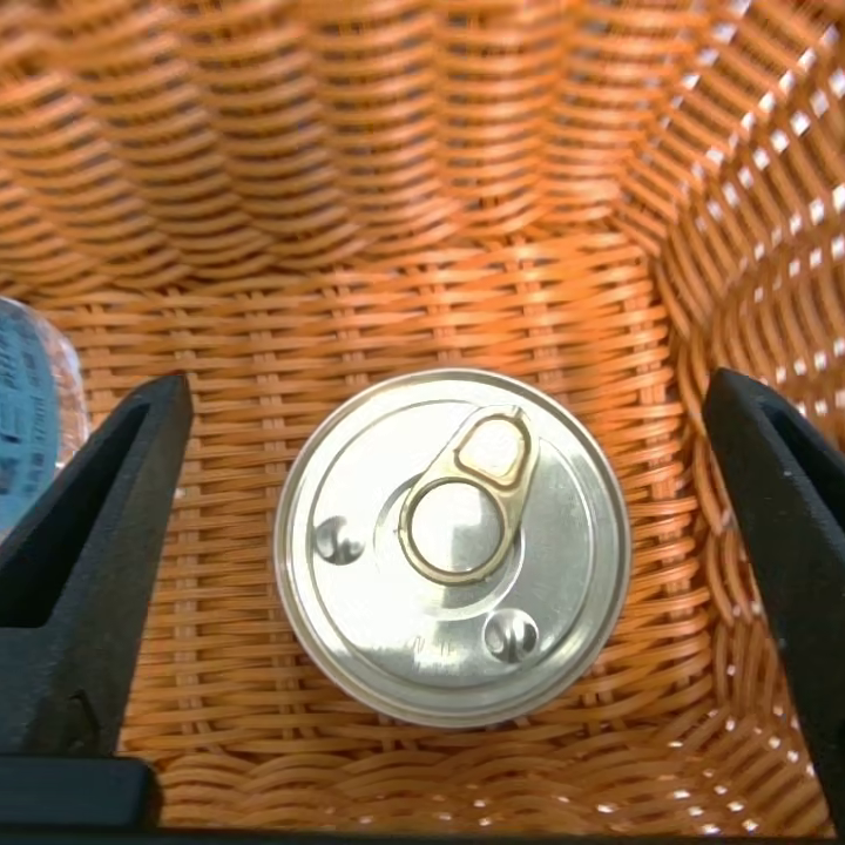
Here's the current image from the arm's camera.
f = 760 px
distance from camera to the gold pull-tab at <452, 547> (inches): 6
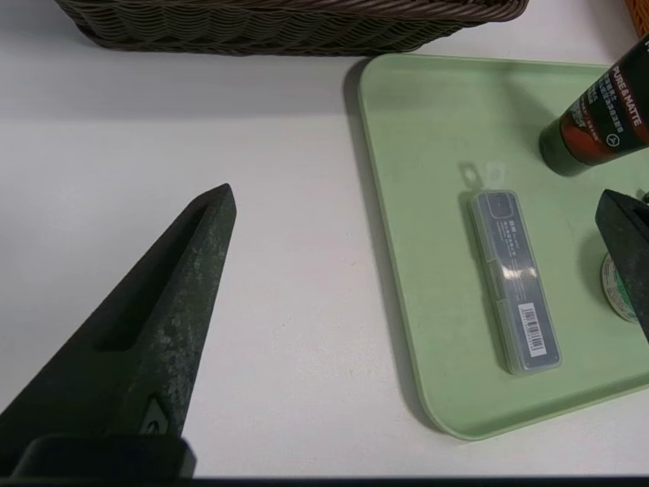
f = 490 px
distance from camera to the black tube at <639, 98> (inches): 13
